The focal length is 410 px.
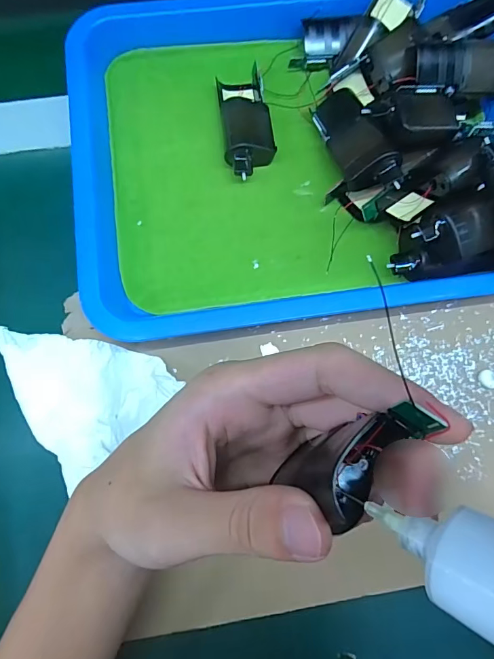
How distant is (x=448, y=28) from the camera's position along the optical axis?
0.314 meters

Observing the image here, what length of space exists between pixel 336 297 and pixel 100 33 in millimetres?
267

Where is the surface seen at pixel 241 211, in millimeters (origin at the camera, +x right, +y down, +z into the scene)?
(-4, -88, 310)

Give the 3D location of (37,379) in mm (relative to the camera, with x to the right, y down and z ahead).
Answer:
(-136, 32, 268)

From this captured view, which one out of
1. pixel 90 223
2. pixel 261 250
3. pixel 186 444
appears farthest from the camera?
pixel 261 250

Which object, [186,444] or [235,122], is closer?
[186,444]

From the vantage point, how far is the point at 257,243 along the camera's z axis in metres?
0.306

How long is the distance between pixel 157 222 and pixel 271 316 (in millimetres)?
110

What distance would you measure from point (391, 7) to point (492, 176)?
0.164 metres

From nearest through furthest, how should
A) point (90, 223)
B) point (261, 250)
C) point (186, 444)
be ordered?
point (186, 444) → point (90, 223) → point (261, 250)

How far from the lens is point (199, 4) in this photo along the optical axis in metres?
0.330

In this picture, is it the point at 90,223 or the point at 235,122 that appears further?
the point at 235,122

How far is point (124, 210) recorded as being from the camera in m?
0.304

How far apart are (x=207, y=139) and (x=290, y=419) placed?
0.815ft

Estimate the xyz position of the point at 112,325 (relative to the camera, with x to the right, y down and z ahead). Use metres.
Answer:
(-0.085, -0.003, 0.263)

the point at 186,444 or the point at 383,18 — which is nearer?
the point at 186,444

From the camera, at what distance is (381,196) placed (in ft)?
0.931

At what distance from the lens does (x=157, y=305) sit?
11.30 inches

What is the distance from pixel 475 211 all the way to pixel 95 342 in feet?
0.882

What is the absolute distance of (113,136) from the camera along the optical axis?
1.039ft

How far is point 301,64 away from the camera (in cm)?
32.8

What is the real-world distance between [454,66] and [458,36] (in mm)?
47

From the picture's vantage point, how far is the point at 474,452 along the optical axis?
27.1 cm
